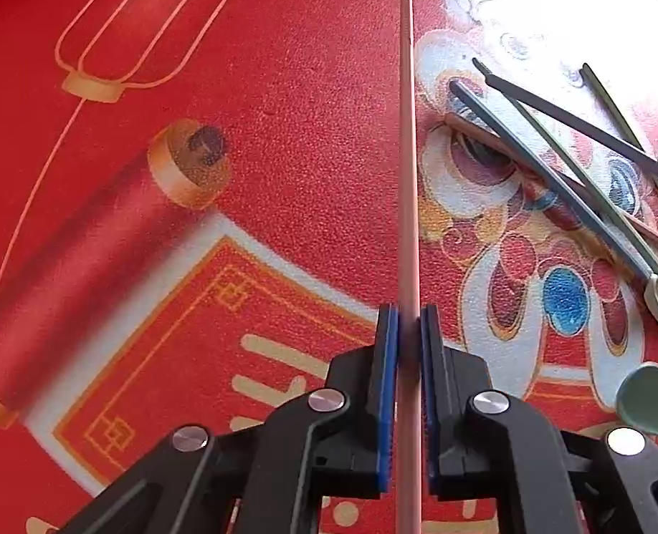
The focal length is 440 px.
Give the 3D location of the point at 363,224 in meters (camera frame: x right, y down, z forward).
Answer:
(0.016, -0.020, 0.205)

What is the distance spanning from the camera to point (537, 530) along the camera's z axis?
0.049 metres

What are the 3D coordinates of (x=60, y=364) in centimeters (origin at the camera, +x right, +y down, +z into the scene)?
(-11.4, 4.4, 15.8)

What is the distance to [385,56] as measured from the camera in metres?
0.242

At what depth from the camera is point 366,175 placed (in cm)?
21.4

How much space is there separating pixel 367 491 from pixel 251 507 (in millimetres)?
23

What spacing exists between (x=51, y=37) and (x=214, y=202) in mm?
156

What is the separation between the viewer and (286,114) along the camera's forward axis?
0.706 ft

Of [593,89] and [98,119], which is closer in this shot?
[98,119]

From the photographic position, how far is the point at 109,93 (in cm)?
19.8

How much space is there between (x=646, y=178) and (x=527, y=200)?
13.0 centimetres

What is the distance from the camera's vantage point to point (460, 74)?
0.823 feet

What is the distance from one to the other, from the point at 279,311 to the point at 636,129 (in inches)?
12.14

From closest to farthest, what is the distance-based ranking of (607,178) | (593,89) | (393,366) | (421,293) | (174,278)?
1. (393,366)
2. (174,278)
3. (421,293)
4. (607,178)
5. (593,89)

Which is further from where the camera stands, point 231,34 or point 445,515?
point 231,34

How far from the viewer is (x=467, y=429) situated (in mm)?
77

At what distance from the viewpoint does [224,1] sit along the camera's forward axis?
232mm

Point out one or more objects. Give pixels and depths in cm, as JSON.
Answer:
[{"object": "pink chopstick", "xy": [407, 171], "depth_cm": 14.3}]
